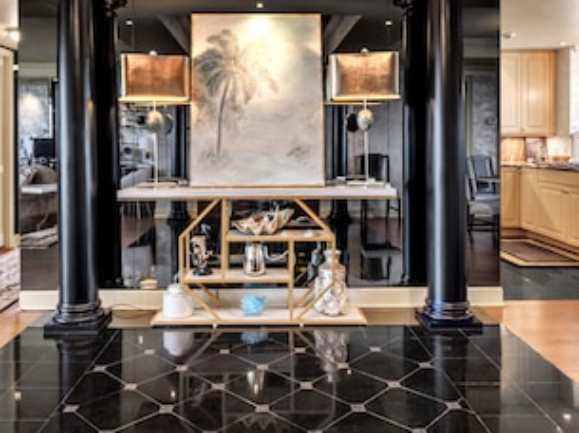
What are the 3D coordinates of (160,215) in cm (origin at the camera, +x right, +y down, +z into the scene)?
(-108, -3, 471)

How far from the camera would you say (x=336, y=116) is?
15.0 feet

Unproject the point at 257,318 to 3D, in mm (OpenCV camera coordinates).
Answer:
(-236, 719, 4243)

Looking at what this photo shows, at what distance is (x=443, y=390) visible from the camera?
3204 millimetres

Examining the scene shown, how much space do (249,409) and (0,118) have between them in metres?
5.58

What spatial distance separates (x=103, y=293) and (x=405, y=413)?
279 cm

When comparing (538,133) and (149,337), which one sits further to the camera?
(538,133)

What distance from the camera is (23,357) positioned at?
12.0 ft

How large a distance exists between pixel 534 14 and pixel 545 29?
2.83 feet

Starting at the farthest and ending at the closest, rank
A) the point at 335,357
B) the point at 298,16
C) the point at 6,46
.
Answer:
the point at 6,46, the point at 298,16, the point at 335,357

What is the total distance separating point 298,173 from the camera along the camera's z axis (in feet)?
15.0

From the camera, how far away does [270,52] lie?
445 cm

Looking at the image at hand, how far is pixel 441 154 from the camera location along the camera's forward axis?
13.3 ft

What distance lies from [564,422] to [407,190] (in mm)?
2182

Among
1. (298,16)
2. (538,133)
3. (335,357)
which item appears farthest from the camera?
(538,133)

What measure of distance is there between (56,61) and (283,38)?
73.5 inches

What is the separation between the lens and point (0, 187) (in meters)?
6.88

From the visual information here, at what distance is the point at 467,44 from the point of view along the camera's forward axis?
4553 mm

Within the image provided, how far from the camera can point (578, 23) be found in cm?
613

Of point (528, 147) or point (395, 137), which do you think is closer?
point (395, 137)

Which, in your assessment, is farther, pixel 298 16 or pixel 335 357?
pixel 298 16

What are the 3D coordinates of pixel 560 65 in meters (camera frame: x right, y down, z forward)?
(3.90, -2.19, 7.90)

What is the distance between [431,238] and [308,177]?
3.54 feet
